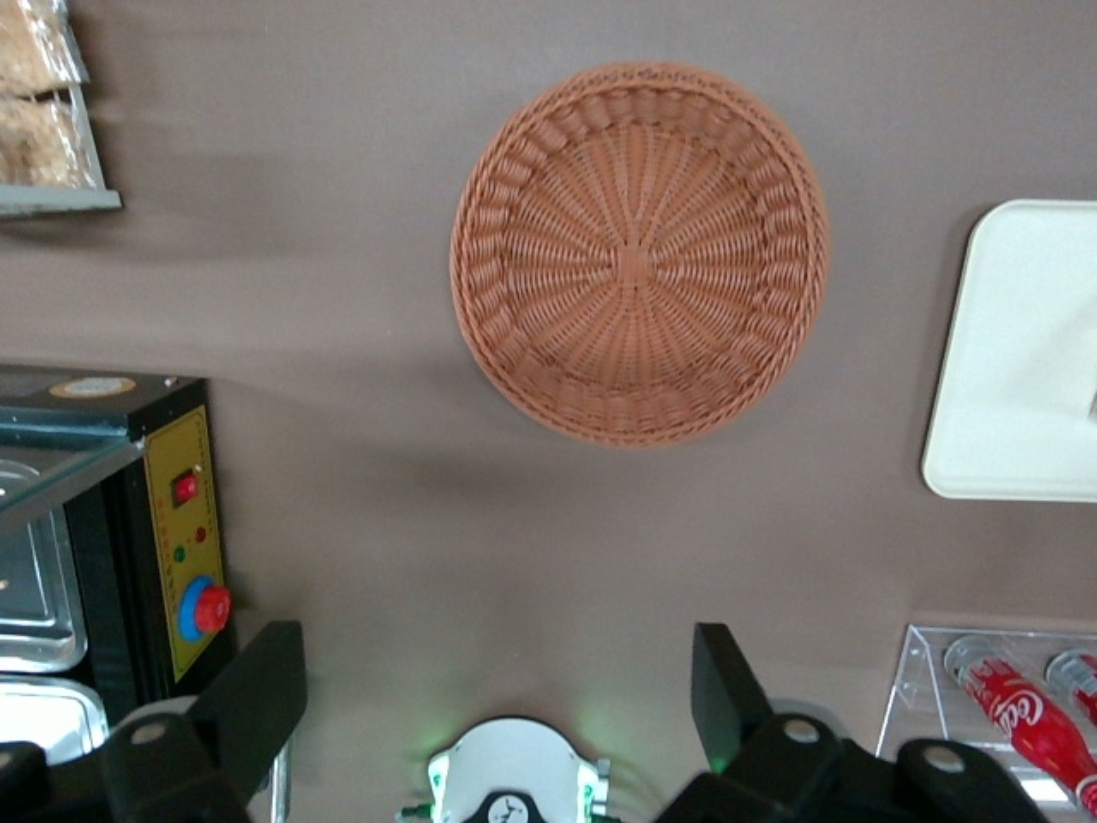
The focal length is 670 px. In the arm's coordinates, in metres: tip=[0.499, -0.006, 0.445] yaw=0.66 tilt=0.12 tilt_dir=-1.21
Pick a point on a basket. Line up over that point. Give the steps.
Basket: at (638, 256)
Spot straight below the gripper: (553, 340)
Offset right in the image ≈ 0.072 m
Offset up in the image ≈ 0.071 m
Image right, in the arm's axes = (cos(yaw), sin(yaw)) = (cos(0.66), sin(0.66)) = (0.790, 0.613)
Image up, in the arm's axes = (-sin(yaw), cos(yaw)) = (-0.613, 0.790)
Move = offset right · image right + offset up · image up = 0.072 · (0.790, 0.613) + 0.071 · (-0.613, 0.790) = (0.013, 0.100) m
Goal = tip + move = (0.499, -0.006) + (0.013, 0.100) = (0.512, 0.094) m
Length of the move = √(0.013² + 0.100²) = 0.101 m
Lined up before moving (within 0.02 m)? 0.101 ≥ 0.02, so no
